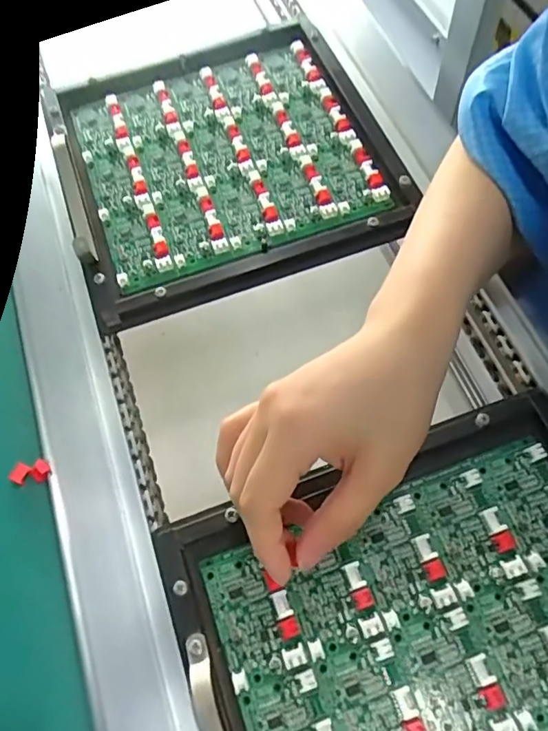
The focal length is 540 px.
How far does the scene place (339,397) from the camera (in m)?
0.22

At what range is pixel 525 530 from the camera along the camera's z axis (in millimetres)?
284

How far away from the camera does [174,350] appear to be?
42.5cm

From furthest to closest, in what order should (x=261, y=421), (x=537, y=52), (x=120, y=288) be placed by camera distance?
1. (x=120, y=288)
2. (x=537, y=52)
3. (x=261, y=421)

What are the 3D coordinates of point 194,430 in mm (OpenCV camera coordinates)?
(-63, 51, 427)

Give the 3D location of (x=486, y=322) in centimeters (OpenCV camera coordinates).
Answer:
(13.3, -2.7, 34.0)

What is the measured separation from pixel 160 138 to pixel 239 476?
26.0cm

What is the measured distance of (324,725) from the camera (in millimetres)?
250

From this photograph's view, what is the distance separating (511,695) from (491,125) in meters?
0.27

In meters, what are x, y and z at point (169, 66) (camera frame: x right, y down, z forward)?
(-0.074, -0.211, 0.383)

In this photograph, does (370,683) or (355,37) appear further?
(355,37)

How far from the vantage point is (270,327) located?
426 millimetres

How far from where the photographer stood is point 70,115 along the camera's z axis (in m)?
0.38

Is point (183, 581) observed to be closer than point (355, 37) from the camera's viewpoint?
Yes

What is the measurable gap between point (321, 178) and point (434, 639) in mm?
280

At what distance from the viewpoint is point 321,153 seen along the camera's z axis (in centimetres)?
36.9

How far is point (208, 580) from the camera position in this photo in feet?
0.92

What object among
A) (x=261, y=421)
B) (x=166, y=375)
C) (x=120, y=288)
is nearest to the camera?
(x=261, y=421)

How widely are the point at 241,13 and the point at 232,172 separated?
22.6cm

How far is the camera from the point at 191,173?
365mm

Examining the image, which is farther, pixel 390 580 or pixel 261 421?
pixel 390 580

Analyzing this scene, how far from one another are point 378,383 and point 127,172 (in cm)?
24.3

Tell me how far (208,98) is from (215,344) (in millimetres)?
178
